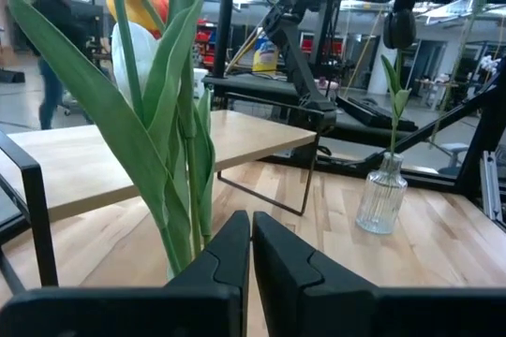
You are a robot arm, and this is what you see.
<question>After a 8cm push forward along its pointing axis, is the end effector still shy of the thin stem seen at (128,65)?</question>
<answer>nope</answer>
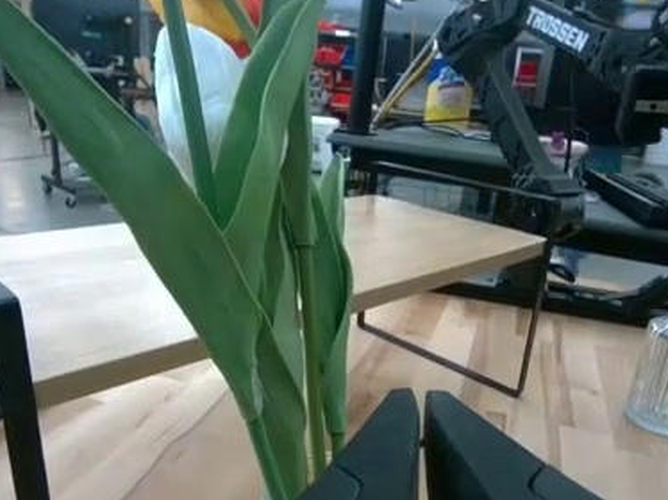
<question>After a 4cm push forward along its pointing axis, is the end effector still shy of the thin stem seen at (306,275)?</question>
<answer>yep</answer>
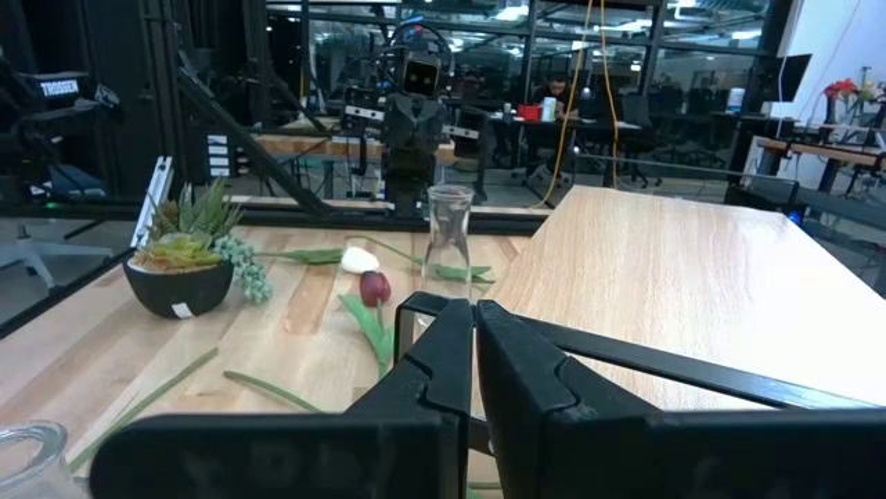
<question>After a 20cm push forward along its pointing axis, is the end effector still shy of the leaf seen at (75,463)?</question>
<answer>nope</answer>
